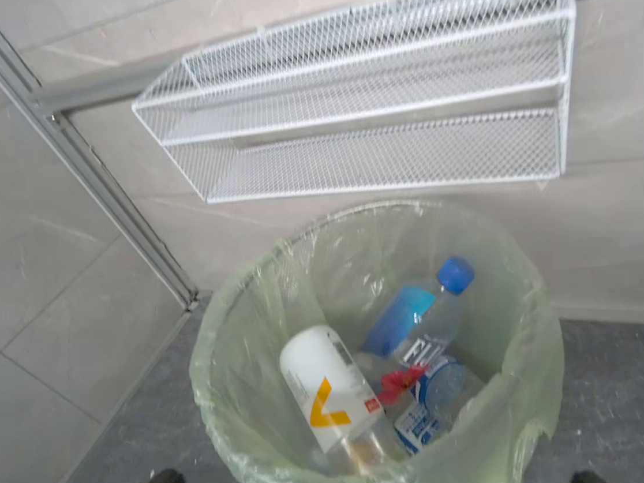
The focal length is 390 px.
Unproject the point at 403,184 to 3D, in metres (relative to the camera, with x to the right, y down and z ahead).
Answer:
(0.084, -0.053, 0.389)

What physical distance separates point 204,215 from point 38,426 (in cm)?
42.1

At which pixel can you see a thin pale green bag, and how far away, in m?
[520,399], 0.200 m

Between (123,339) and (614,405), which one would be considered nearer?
(614,405)

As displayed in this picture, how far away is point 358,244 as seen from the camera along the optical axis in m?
0.412

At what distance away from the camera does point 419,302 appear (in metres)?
0.405

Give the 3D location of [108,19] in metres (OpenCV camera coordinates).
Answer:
(-0.269, -0.267, 0.566)

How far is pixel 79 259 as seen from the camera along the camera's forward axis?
0.773 meters

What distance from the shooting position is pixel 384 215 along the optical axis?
0.393m

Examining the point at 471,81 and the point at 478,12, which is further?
the point at 478,12

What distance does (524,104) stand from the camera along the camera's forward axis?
398 millimetres

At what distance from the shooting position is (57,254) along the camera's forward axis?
74.5cm

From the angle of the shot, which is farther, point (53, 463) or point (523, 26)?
point (53, 463)

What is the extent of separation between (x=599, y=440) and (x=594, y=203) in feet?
0.863

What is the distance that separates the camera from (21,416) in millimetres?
690

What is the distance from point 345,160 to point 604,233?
1.121 feet

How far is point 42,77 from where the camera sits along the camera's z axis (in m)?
0.687

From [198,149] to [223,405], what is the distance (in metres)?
0.331
